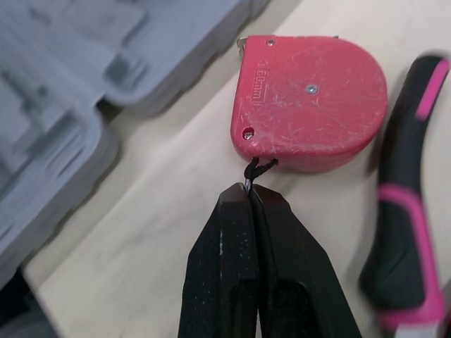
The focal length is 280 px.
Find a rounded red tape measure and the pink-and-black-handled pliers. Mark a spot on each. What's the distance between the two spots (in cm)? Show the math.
Rounded red tape measure: at (309, 105), depth ≈ 10.1 cm
Pink-and-black-handled pliers: at (402, 224), depth ≈ 9.1 cm
Offset in the image plane ≈ 5.1 cm
Depth offset = 10.1 - 9.1 = 1.0 cm
Total distance = √(offset in the image plane² + depth offset²) = √(5.1² + 1.0²) = 5.2 cm
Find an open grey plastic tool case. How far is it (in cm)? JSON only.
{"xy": [64, 105], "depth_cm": 13.3}
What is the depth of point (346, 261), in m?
0.10
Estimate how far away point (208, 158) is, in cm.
12.7
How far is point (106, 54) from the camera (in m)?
0.13
